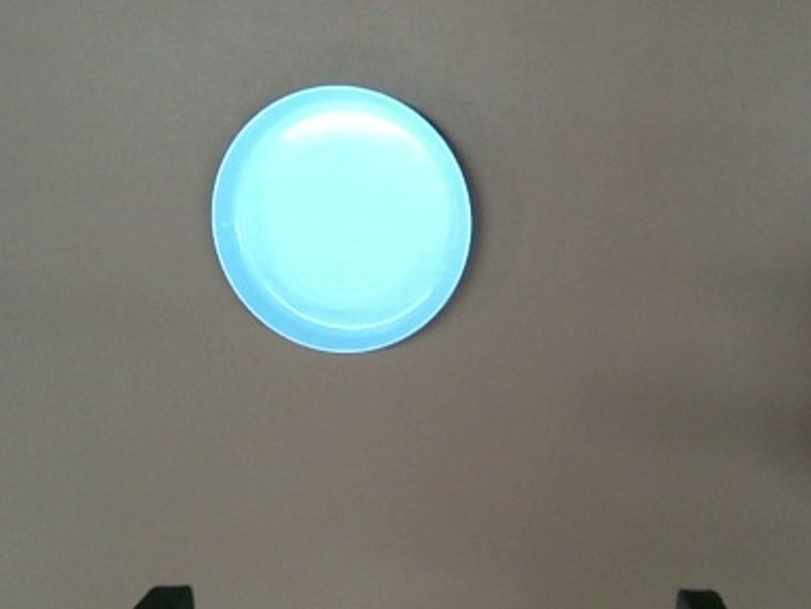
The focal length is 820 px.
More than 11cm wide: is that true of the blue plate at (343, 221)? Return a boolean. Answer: true
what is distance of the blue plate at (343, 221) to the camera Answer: It's 58.2cm away.
